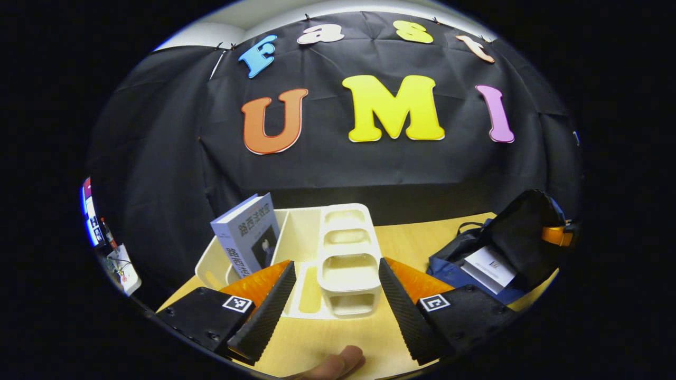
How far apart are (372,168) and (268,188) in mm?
409

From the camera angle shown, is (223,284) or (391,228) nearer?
(223,284)

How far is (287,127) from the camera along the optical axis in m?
0.57

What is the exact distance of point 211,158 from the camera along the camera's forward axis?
1.990ft

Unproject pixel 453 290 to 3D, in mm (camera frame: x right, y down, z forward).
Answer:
(68, 65, 63)

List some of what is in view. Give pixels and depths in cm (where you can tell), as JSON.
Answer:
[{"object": "blue-grey book", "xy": [248, 237], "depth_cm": 22.1}, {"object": "cream bookshelf", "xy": [346, 253], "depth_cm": 24.3}, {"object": "bag", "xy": [449, 264], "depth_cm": 28.2}, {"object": "white book", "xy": [488, 266]}]

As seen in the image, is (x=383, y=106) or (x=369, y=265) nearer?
(x=369, y=265)

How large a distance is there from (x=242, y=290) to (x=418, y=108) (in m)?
0.66

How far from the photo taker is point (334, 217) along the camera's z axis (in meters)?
0.35

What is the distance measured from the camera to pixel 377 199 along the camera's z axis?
580 millimetres

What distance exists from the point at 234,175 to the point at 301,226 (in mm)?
469

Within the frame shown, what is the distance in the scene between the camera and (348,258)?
0.795 feet

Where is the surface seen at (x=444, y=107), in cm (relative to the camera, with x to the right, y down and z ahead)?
(39.5, -35.2, 44.2)

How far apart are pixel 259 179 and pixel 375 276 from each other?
1.945ft

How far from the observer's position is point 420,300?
0.06m

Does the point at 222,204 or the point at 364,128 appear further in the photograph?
the point at 222,204

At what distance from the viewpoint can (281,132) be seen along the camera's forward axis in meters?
0.58

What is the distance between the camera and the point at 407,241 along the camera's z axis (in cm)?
47.9
